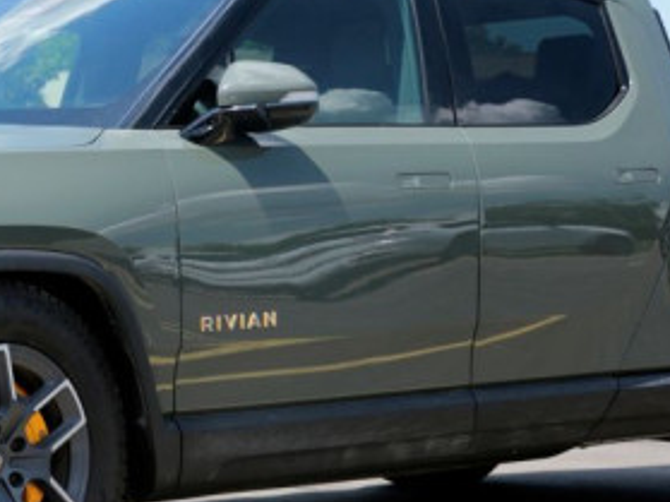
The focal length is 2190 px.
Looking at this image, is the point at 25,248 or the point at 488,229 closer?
the point at 25,248

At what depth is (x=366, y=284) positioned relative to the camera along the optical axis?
6.40 meters

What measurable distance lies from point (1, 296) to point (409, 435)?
1.50 meters

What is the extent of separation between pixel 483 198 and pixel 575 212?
41cm

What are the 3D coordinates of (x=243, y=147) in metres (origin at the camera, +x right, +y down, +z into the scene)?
(-0.26, -0.29, 6.16)

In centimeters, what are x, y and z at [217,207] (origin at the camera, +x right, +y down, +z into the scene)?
(-32, -12, 605)

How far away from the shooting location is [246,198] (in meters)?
6.12

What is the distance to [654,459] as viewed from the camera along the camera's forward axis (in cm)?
1092

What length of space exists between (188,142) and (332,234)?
52 centimetres

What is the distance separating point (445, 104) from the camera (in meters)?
6.90

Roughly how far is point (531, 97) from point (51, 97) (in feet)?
5.51

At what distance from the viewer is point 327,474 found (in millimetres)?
6451

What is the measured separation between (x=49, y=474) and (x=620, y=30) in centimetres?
297

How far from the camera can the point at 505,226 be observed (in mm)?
6811

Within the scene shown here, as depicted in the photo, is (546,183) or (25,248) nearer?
(25,248)

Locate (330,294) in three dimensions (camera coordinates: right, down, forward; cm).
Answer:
(-1, 12, 630)

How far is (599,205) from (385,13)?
947 mm

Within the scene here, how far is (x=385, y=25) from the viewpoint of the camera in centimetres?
687

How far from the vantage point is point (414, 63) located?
691 centimetres

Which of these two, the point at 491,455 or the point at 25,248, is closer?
the point at 25,248

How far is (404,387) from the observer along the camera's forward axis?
21.6 ft
